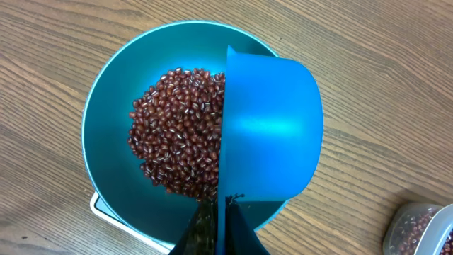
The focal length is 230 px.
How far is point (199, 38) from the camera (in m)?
0.184
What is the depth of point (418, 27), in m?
0.282
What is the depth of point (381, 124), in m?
0.277
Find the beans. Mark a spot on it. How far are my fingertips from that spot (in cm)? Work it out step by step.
Where the fingertips would meet: at (224, 210), depth ≈ 9.5 cm
Beans: at (177, 134), depth ≈ 20.6 cm
Forward = object depth − fingertip depth = 20.6 − 9.5 = 11.1 cm
Right of the fingertips ≈ -4.2 cm
Down from the fingertips ≈ -2.7 cm
Straight-line distance = √(forward² + right² + down²) = √(11.1² + (-4.2)² + (-2.7)²) = 12.2 cm
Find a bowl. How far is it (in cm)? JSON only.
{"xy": [113, 156], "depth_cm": 18.6}
